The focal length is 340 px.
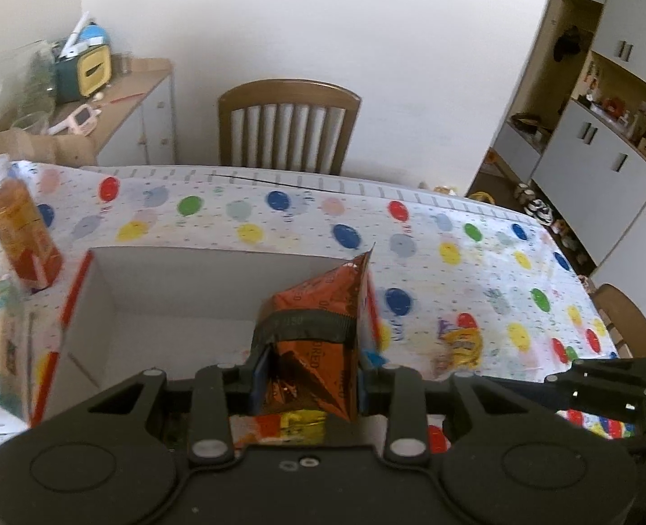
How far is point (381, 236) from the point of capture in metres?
0.513

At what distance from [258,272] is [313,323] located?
0.198 m

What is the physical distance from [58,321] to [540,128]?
306.3 centimetres

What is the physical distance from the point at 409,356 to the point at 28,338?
458 mm

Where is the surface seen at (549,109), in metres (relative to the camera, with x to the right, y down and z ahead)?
(2.008, -1.362, 2.240)

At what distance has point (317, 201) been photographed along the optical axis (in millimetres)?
539

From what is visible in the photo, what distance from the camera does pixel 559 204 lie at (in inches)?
78.92

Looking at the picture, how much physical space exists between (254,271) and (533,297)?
465mm

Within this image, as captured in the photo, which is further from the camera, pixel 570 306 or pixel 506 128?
pixel 506 128

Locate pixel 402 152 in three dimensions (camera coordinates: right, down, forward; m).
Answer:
(0.313, -0.432, 1.252)

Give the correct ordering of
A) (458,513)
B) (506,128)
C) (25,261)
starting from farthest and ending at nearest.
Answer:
(506,128) > (25,261) > (458,513)

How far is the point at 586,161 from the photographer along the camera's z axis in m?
1.698

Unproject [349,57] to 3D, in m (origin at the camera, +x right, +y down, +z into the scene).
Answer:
(0.091, -0.673, 0.957)

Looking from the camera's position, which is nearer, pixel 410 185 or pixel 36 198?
pixel 36 198

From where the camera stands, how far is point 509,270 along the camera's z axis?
0.527 meters

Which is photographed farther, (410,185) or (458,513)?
(410,185)

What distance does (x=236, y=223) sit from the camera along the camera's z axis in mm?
473

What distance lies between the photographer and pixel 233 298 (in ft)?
1.105

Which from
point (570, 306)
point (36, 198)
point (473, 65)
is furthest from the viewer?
point (473, 65)

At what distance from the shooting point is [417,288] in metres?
0.454

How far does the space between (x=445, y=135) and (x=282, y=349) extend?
1303 mm

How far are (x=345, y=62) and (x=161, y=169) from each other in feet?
2.501

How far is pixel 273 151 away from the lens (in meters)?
1.037
